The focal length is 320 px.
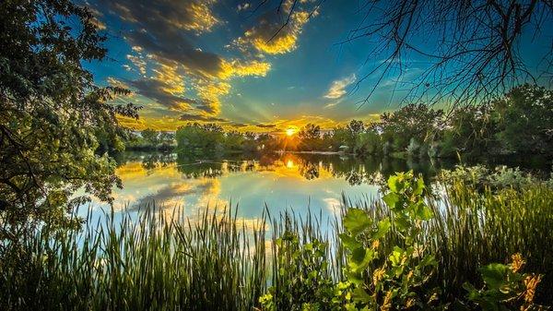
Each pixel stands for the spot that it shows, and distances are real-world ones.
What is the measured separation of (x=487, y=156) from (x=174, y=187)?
4084 cm

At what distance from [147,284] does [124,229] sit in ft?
2.62

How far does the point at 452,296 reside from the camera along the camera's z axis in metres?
3.50

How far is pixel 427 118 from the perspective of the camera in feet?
9.82

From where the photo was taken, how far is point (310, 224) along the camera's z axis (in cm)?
442

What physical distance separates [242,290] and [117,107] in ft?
13.0

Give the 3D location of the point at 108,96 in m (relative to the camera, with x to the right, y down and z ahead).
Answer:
(-3.16, -1.11, 6.07)

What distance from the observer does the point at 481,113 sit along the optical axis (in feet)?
10.5

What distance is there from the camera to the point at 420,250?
2908 millimetres

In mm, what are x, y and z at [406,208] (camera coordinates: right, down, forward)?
(807, 325, 2002)

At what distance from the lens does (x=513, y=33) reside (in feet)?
8.29

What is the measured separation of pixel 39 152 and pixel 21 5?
2.86 metres

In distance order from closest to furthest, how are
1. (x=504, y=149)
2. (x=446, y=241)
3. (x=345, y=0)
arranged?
(x=345, y=0) < (x=446, y=241) < (x=504, y=149)

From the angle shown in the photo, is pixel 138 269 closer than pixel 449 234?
Yes

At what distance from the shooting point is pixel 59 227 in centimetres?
391

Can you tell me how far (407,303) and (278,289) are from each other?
222 cm

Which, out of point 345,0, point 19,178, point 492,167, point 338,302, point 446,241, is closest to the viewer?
point 338,302

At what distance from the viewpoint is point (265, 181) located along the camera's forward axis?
3169 centimetres

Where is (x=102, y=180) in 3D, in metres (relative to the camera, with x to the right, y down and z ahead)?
(-3.81, 0.55, 7.09)

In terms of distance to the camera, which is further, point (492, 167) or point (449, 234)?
point (492, 167)

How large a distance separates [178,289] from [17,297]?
1652 mm

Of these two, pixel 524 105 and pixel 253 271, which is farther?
pixel 524 105

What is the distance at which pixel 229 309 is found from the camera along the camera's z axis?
3568mm
